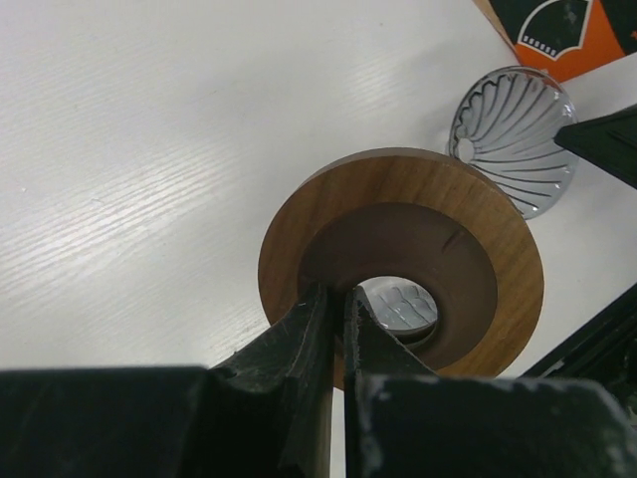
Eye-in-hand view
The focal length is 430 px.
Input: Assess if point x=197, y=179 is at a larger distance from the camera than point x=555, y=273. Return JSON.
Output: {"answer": false}
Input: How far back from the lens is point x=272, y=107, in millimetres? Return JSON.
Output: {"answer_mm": 359}
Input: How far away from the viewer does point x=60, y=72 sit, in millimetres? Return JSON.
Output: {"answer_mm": 319}
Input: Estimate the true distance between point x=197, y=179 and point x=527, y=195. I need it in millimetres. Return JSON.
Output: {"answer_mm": 255}
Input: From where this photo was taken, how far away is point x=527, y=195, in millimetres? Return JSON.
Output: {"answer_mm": 317}
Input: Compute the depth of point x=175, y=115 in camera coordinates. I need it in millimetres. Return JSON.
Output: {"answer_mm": 340}
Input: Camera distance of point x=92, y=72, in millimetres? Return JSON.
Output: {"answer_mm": 324}
